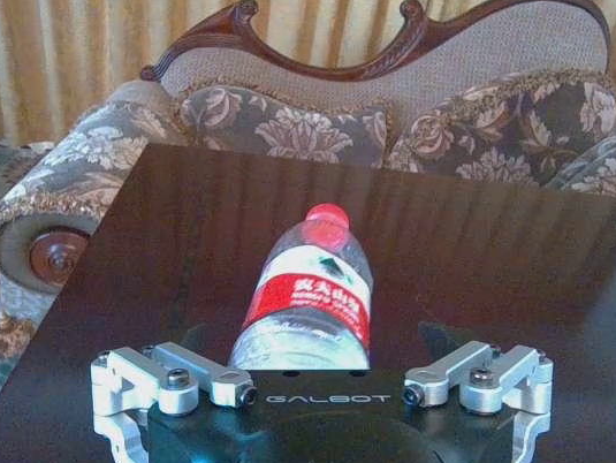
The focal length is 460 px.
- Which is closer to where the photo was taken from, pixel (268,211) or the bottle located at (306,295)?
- The bottle located at (306,295) is nearer the lens.
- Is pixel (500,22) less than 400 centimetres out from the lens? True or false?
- True
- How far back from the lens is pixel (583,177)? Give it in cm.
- 127.7 centimetres or so.
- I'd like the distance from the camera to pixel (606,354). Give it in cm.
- Roughly 31.5 centimetres.
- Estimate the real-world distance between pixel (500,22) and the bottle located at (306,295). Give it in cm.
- They're about 170.2 centimetres apart.
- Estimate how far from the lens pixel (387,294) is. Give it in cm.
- Maybe 33.2 centimetres.
